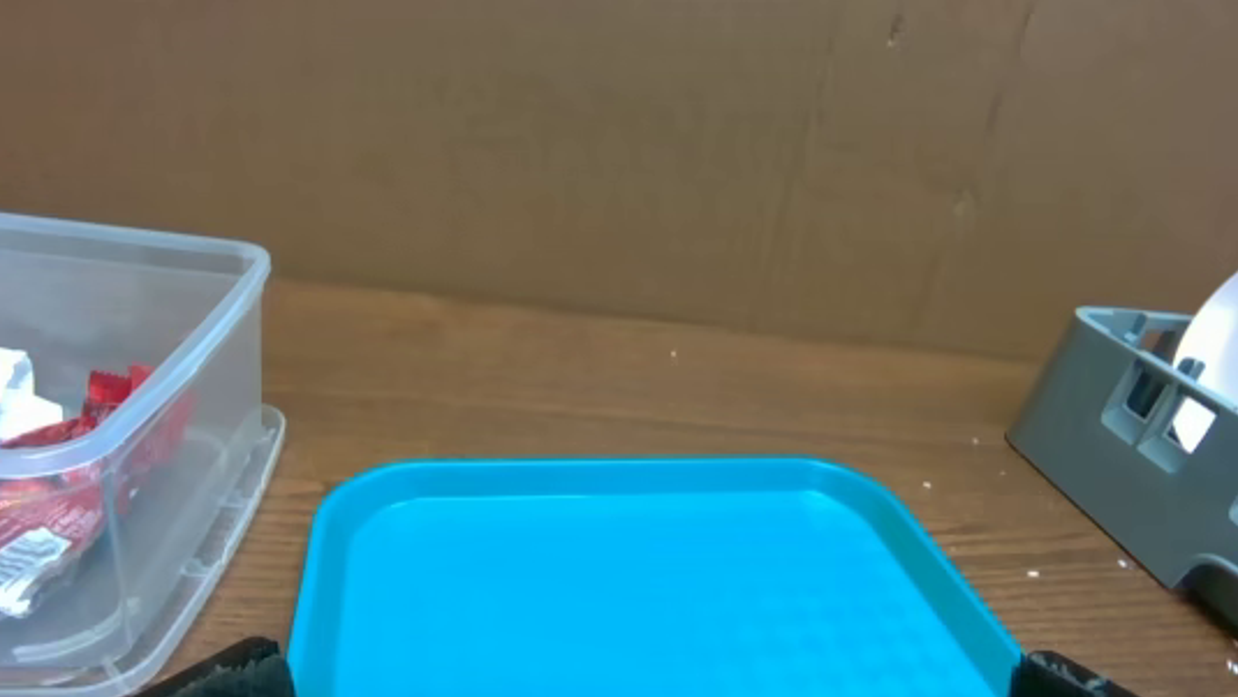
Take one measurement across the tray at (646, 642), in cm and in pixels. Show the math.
True size ≈ 30.2 cm
Opposite edges: (291, 645), (1011, 641)
Size in pixels = √((1011 - 291)² + (645 - 641)²) = 720 px
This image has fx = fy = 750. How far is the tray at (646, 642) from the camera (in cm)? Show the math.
Distance = focal length × true size / size in pixels = 750 × 30.2 / 720 = 31.5 cm
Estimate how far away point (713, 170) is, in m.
0.571
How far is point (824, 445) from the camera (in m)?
0.495
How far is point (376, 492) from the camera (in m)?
0.364
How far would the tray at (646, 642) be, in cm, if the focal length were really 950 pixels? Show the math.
Distance = focal length × true size / size in pixels = 950 × 30.2 / 720 = 39.8 cm
